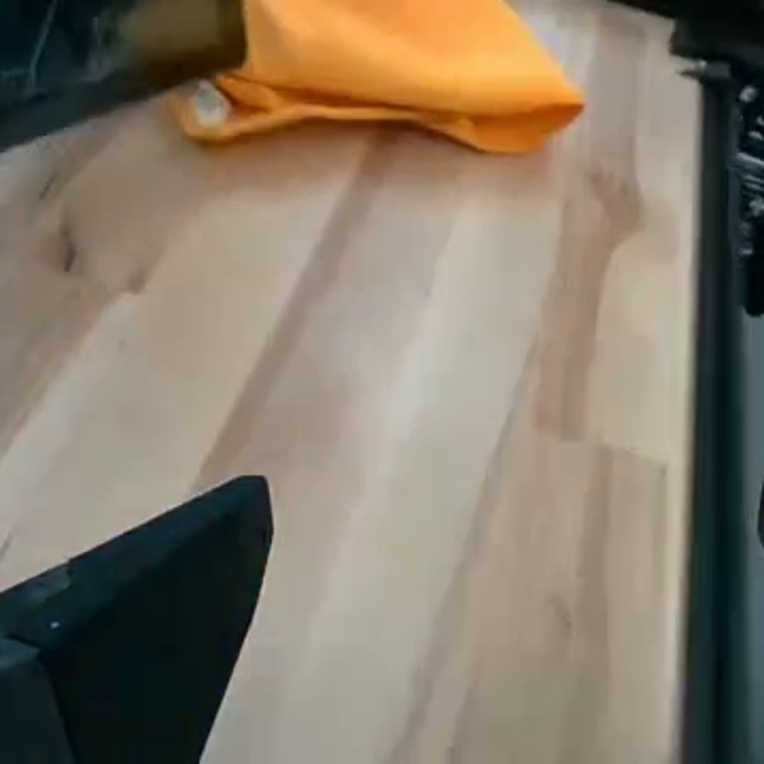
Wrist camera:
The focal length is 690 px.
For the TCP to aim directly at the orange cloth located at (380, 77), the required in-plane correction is 1.6 inches to the left and 3.1 inches up.
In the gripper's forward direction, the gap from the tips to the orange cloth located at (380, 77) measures 7.6 inches.
